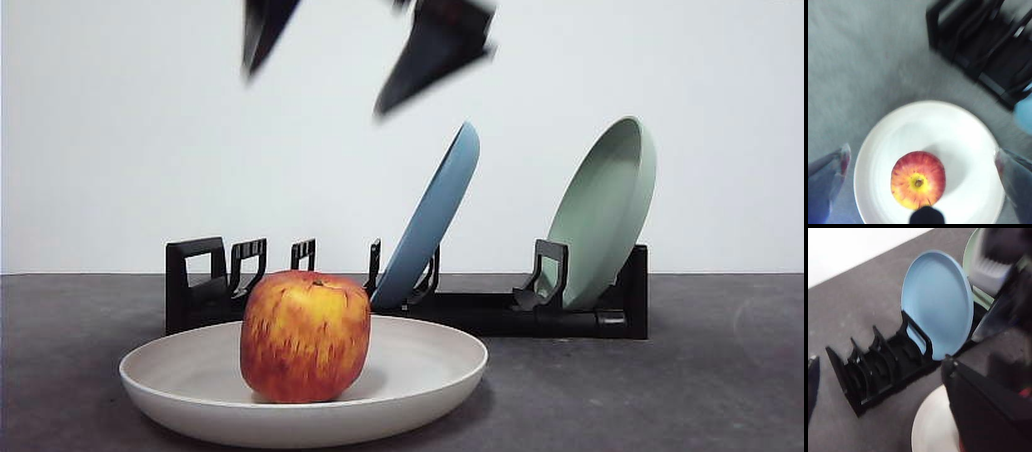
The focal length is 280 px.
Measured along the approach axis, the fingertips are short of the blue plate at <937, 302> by 0.401 meters.
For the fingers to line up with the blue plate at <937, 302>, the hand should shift 0.109 meters right.
